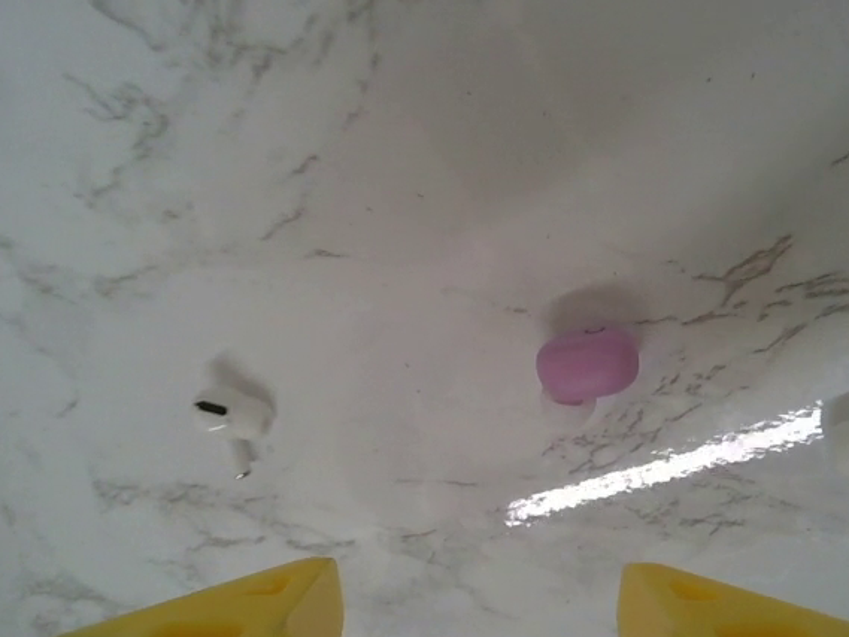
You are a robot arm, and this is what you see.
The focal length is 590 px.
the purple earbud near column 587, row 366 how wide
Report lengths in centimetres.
1.5 cm
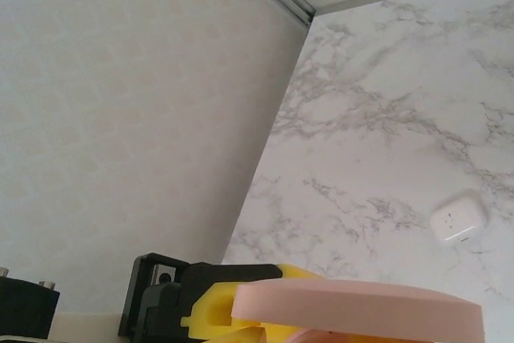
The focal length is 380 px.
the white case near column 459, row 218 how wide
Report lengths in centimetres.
6.1 cm
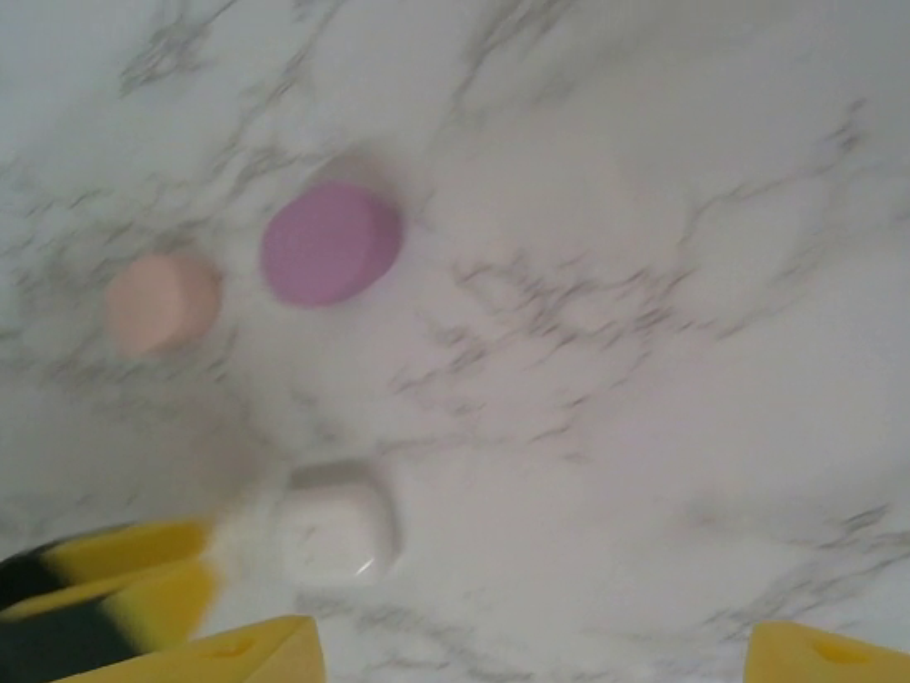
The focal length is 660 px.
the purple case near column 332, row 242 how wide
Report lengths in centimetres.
4.3 cm
